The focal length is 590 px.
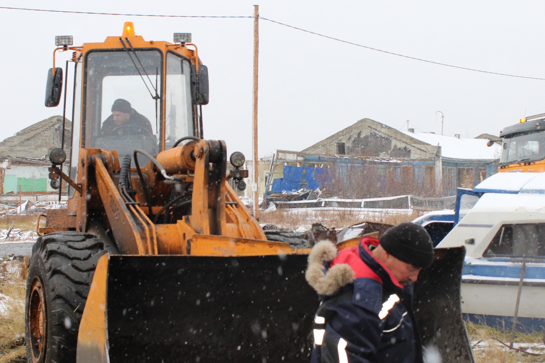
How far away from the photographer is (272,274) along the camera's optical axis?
3.83 m

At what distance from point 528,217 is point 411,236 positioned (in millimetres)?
3925

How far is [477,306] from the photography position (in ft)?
19.5

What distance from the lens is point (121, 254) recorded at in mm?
4229

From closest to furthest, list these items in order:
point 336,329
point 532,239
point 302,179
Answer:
point 336,329, point 532,239, point 302,179

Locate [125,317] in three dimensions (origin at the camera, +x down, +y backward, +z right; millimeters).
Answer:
(794, -3450, -854)

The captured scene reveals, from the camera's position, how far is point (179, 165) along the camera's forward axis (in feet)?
14.7

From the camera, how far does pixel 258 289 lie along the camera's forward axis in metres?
3.82

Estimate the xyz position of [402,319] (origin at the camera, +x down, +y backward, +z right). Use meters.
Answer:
(0.57, -2.44, 0.54)

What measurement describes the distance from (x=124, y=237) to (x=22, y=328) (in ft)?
8.00

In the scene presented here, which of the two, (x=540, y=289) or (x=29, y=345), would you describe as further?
(x=540, y=289)

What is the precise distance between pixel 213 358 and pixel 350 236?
499cm

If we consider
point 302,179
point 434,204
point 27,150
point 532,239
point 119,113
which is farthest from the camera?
point 27,150

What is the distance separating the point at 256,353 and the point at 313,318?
0.48 meters

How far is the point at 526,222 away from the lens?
5807mm

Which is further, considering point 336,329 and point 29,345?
point 29,345

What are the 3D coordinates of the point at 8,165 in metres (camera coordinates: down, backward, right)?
(-0.97, -35.87, -16.06)

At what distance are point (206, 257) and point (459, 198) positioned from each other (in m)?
4.14

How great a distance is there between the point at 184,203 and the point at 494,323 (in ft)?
11.0

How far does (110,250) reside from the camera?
468 centimetres

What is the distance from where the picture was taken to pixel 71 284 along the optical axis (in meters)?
3.93

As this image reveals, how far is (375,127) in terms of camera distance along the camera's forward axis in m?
42.4

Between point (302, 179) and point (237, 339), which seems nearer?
point (237, 339)
